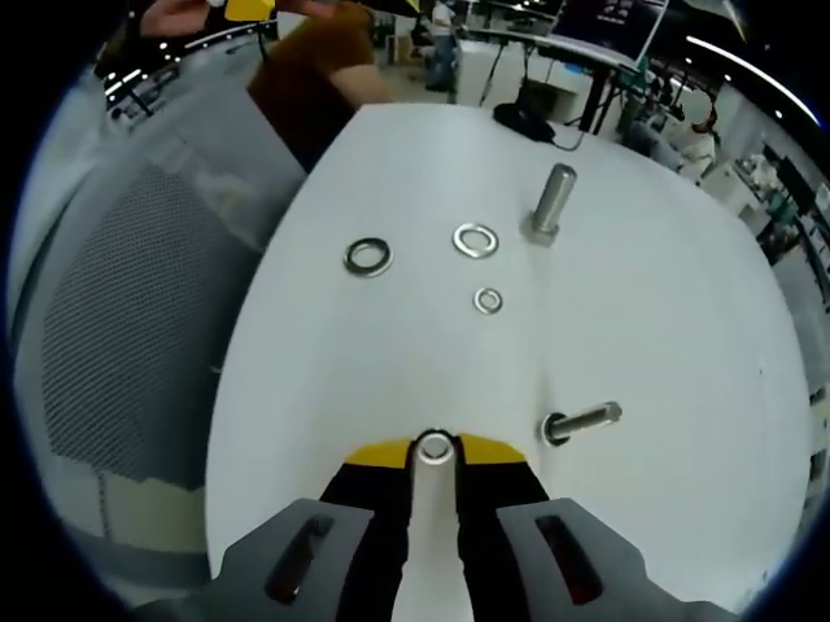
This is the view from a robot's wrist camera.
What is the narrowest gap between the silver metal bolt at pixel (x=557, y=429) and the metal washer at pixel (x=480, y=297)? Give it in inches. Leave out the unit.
2.9
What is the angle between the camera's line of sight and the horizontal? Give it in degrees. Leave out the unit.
60
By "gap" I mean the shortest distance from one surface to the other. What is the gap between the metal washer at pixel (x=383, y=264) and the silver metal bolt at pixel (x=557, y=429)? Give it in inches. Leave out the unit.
5.5
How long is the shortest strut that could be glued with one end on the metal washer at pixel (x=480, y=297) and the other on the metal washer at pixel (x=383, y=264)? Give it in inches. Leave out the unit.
2.5
